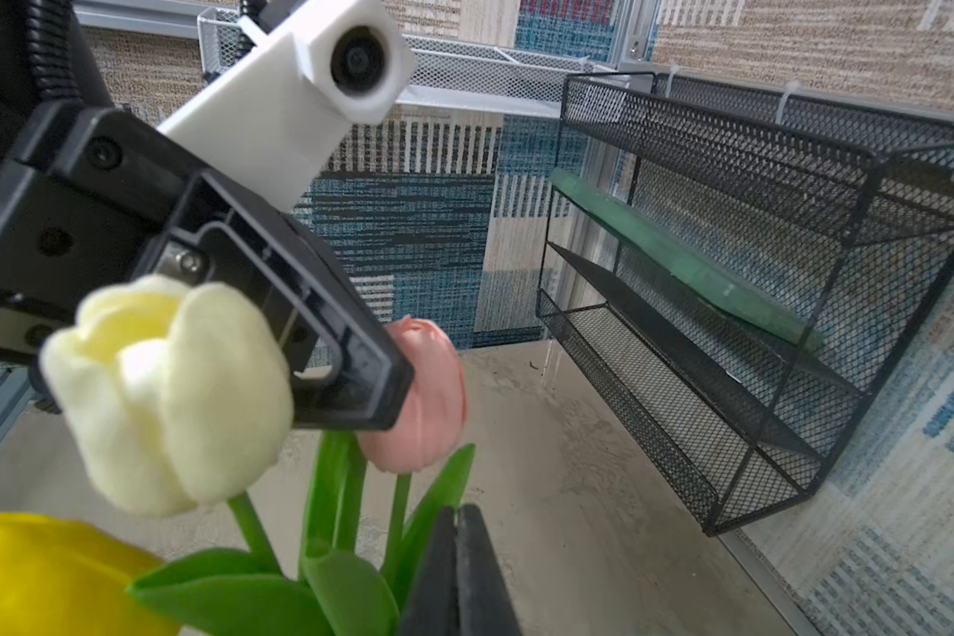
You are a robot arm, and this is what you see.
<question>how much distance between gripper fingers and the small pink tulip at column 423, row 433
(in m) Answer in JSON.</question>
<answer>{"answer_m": 0.025}</answer>
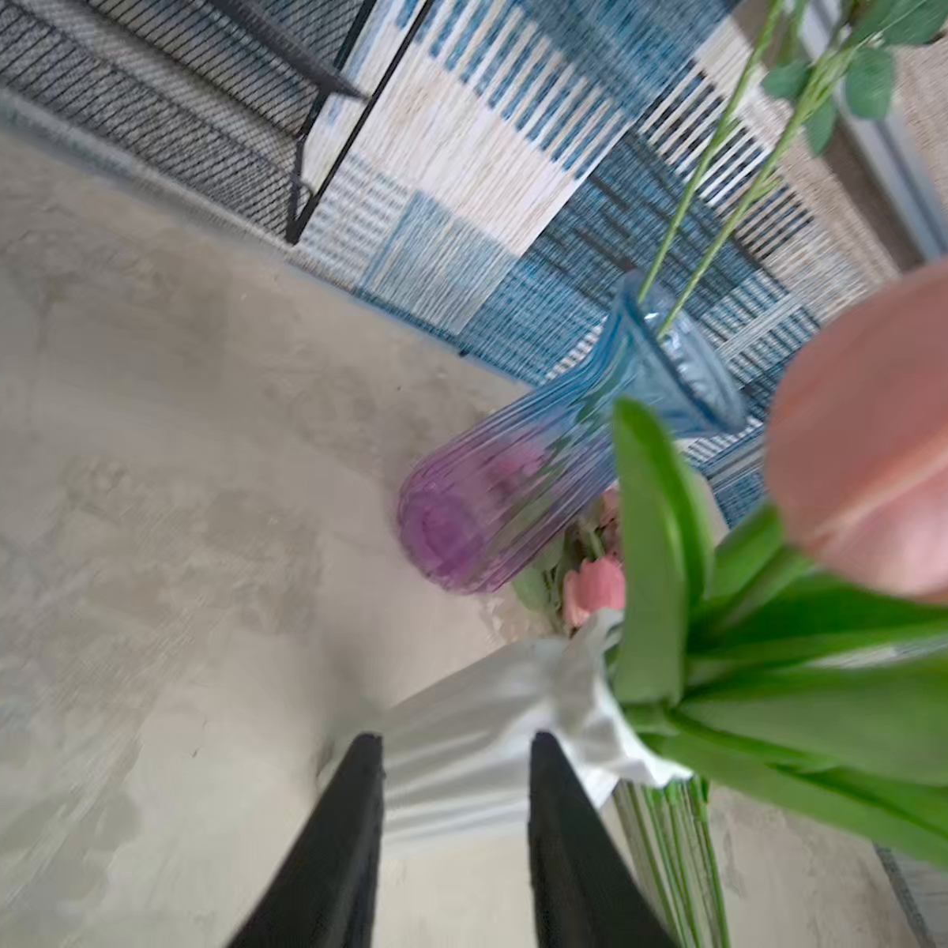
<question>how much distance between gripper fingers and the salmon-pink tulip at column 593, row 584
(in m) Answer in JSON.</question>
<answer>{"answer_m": 0.352}</answer>
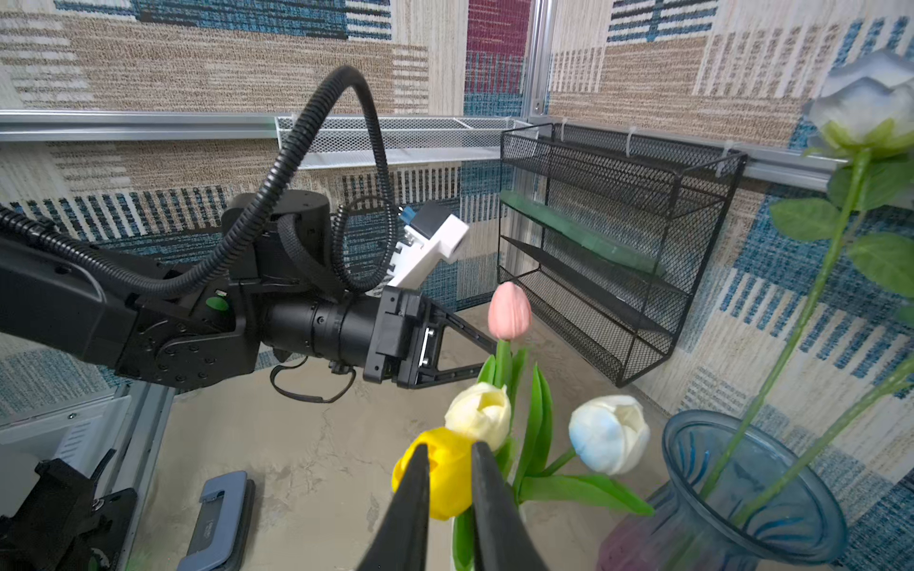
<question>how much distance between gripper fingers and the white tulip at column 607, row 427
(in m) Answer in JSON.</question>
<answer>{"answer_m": 0.102}</answer>
